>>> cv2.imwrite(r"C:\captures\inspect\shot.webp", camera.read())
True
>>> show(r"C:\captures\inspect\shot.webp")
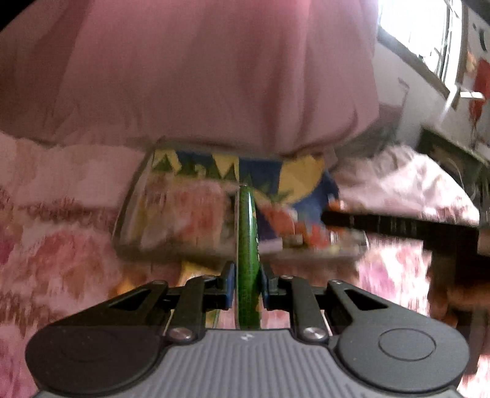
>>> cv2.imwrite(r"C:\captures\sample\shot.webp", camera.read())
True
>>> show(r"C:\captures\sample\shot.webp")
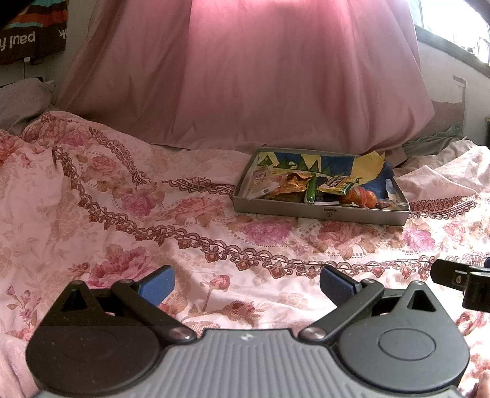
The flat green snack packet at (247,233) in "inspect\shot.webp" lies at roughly 16 cm from the camera.
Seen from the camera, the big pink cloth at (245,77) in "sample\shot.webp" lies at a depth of 67 cm.
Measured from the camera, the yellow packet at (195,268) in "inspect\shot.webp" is 25 cm away.
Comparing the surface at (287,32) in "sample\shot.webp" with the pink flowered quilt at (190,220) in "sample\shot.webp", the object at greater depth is the surface at (287,32) in "sample\shot.webp".
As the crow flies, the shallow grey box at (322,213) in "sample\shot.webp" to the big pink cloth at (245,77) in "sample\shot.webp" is 55 cm.
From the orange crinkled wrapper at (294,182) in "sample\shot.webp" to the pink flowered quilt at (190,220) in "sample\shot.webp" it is 21 cm.
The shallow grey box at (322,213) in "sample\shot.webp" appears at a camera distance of 40 cm.
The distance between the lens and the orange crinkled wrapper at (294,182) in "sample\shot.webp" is 44 cm.
